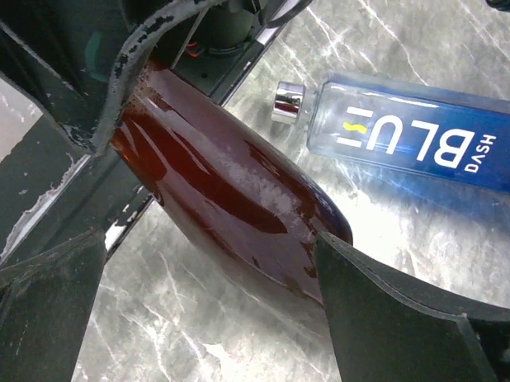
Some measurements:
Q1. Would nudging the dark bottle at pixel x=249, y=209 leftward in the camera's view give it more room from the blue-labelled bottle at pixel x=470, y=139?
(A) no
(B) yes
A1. (B)

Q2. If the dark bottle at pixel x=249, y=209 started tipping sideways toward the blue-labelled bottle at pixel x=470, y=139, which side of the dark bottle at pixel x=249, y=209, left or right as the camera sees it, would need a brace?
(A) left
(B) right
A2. (B)

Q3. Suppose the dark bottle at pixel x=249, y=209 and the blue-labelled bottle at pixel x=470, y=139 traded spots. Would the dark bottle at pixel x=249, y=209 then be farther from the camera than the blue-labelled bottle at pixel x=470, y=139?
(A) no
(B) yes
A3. (B)

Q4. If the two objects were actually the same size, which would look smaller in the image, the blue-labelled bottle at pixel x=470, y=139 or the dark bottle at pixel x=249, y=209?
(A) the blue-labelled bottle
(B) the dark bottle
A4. (A)

